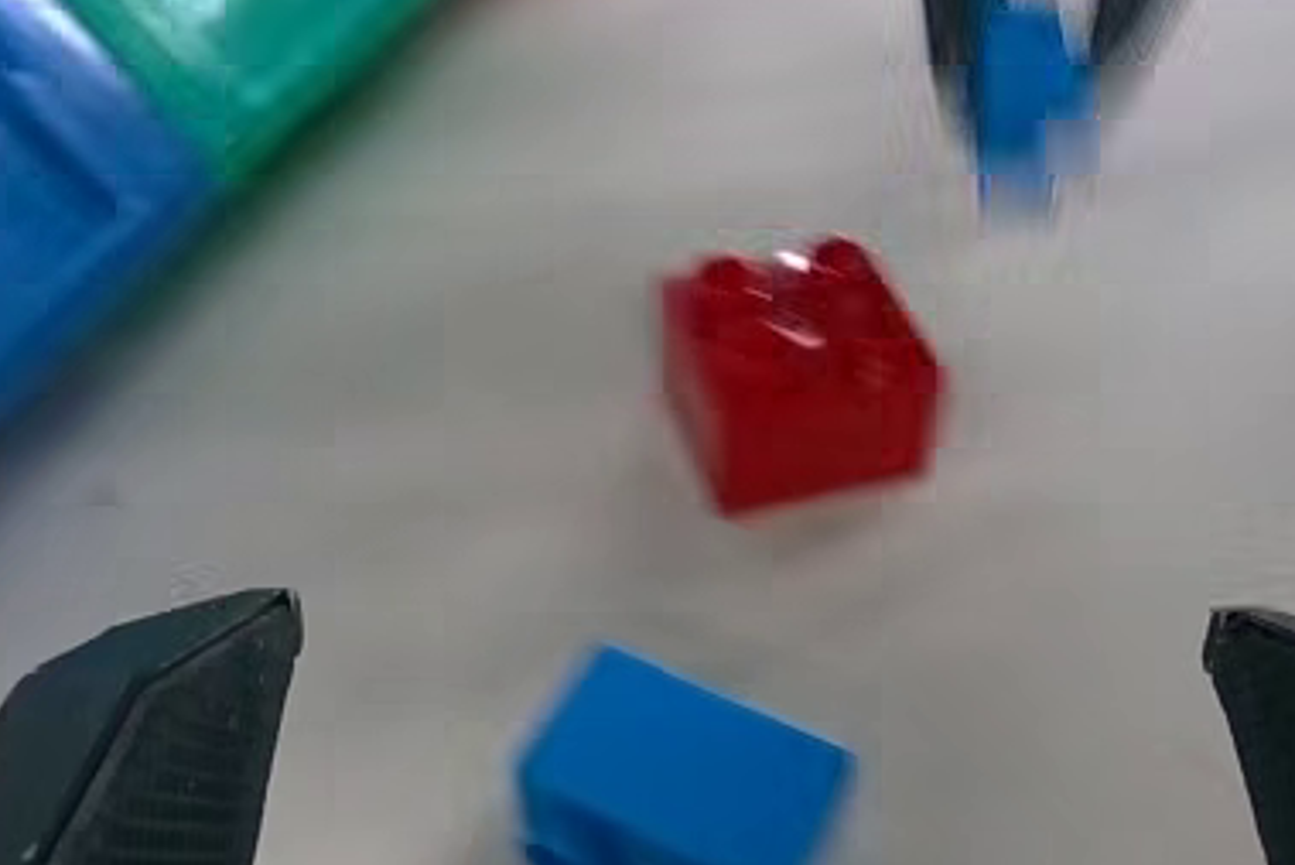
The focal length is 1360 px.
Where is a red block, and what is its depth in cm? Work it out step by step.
Position in the image: (804, 384)
Edges: (777, 258), (829, 492)
Size in pixels = sqrt((829 - 777)^2 + (492 - 258)^2) = 240 px
Real size ≈ 3.4 cm
Distance from the camera = focal length * real size / size in pixels = 1360 * 3.4 / 240 = 19.3 cm
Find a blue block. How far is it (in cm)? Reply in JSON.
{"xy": [681, 798], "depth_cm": 14.0}
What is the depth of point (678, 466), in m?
0.20
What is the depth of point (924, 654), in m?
0.17
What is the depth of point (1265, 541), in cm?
18.1
